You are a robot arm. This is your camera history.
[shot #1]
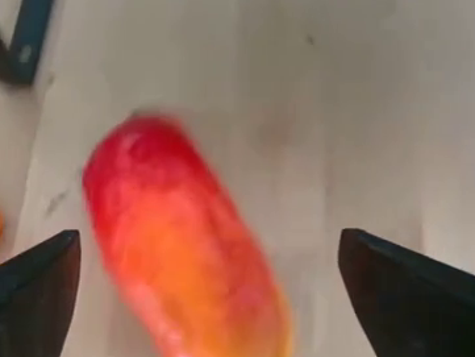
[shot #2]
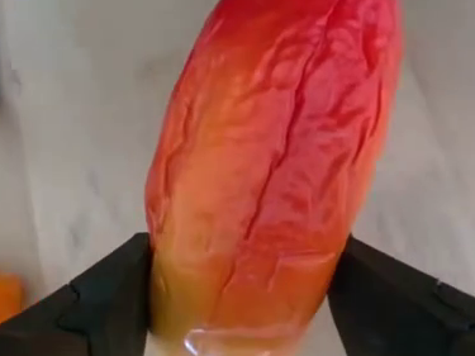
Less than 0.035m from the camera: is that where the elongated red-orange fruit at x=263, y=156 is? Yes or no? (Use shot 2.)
No.
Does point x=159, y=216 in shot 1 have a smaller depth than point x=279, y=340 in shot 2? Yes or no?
No.
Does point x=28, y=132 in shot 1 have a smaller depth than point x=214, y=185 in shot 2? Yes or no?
No.
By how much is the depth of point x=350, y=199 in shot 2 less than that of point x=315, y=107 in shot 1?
0.140m.
